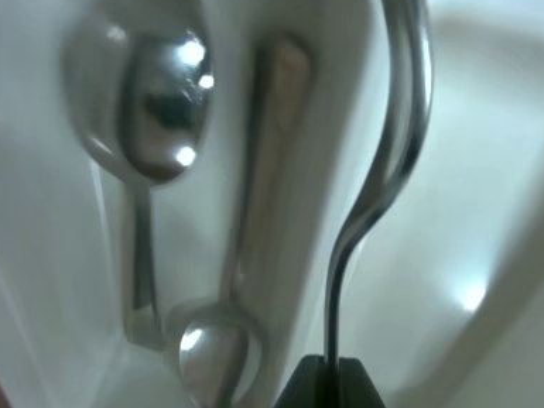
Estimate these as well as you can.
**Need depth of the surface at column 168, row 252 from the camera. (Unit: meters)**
0.197 m

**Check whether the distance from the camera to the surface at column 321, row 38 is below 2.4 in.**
no

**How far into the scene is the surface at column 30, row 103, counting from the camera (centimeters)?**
14.9 cm

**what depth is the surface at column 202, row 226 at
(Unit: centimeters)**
18.5 cm

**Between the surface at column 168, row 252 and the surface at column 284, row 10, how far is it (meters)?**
0.112 m

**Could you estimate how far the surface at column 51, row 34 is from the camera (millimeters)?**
142 mm

